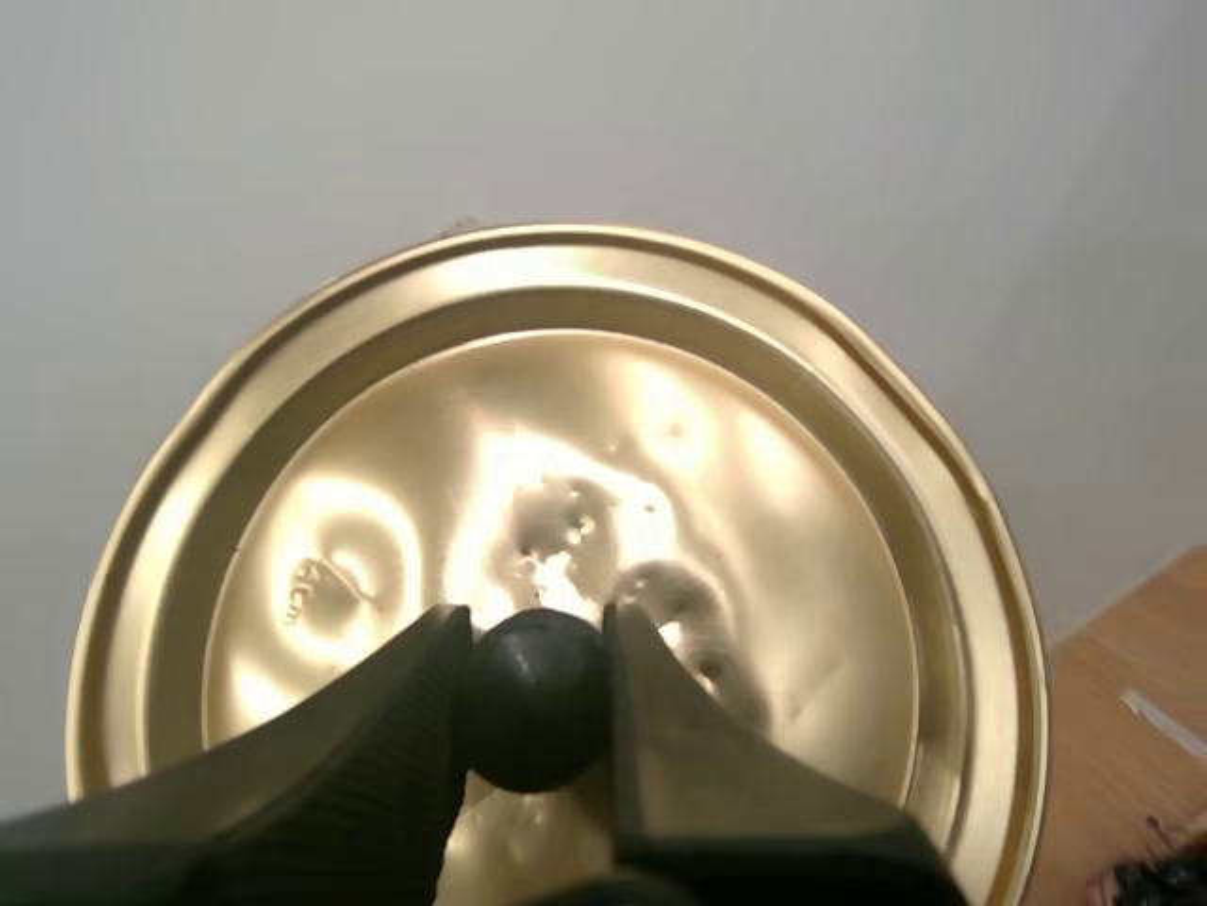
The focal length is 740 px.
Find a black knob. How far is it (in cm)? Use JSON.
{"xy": [538, 701], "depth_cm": 11.1}
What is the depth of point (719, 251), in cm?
13.8
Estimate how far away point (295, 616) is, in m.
0.138
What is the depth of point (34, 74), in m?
0.305
